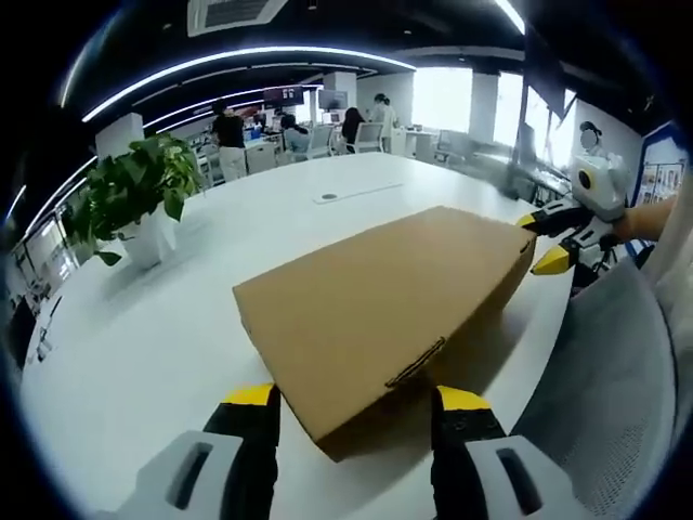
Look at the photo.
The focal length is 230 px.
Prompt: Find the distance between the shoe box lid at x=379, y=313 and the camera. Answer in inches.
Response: 5.4 in.

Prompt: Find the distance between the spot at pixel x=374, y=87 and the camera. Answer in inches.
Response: 168.1 in.

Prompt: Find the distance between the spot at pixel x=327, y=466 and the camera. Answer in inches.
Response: 5.8 in.

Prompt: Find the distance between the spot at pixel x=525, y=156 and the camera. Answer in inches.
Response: 29.0 in.

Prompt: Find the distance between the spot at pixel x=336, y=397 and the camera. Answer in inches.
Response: 3.7 in.

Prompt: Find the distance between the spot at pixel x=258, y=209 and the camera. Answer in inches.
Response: 21.8 in.

